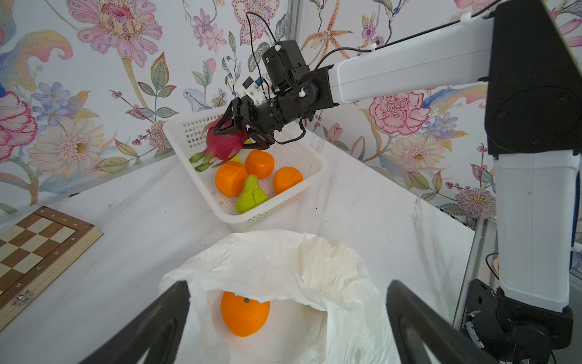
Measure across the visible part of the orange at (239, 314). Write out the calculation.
Real size: about 6.9 cm
Edges: (220, 310), (265, 321)
Size in pixels = sqrt((265 - 220)^2 + (321 - 310)^2) = 46 px
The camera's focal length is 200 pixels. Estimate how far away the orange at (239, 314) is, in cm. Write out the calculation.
Depth = focal length * real size / size in pixels = 200 * 6.9 / 46 = 30.0 cm
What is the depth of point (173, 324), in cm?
8.3
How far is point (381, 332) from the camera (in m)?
0.25
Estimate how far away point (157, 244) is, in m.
0.40
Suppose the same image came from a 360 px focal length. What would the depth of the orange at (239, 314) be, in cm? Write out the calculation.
Depth = focal length * real size / size in pixels = 360 * 6.9 / 46 = 54.0 cm
